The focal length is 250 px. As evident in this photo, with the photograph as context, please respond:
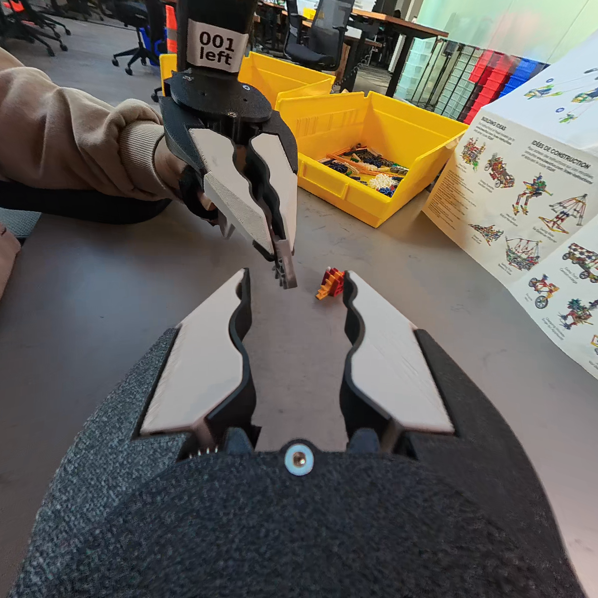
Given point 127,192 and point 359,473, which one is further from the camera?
point 127,192

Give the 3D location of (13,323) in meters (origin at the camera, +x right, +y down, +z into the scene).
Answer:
(-0.215, 0.018, 0.189)

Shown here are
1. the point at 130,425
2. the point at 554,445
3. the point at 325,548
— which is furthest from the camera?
the point at 554,445

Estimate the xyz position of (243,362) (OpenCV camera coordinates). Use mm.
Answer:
(-18, 20, 79)

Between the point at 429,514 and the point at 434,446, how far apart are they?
0.054 ft

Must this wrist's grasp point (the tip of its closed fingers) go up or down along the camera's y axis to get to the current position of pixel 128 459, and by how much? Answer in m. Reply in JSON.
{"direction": "down", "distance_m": 0.050}

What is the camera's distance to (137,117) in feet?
0.81

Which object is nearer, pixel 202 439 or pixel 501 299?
pixel 202 439

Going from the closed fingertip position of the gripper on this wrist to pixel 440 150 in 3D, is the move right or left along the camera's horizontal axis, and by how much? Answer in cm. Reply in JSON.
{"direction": "right", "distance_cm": 19.4}

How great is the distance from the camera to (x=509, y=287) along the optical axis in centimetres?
32.0

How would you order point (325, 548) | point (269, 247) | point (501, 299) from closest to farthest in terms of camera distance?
point (325, 548) → point (269, 247) → point (501, 299)

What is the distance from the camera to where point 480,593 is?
0.121ft

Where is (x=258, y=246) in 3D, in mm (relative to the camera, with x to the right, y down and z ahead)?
(-25, -32, 153)

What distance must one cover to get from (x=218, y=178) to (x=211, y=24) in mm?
104

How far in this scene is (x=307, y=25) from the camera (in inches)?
125.55

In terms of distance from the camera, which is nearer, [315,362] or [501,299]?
[315,362]

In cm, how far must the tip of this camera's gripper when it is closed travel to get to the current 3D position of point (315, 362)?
9.0

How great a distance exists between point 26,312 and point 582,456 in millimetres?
448

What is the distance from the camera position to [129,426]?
6.1 centimetres

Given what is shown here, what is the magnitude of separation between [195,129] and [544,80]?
412 millimetres

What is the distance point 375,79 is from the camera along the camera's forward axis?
15.045ft

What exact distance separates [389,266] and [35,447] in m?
0.34

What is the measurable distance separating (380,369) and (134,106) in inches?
12.68

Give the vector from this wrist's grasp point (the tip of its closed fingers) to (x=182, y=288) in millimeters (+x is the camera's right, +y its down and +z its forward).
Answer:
(-110, 5, 84)

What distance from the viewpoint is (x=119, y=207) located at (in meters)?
0.28

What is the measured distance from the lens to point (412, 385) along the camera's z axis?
0.07m

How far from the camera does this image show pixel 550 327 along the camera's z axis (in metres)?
0.27
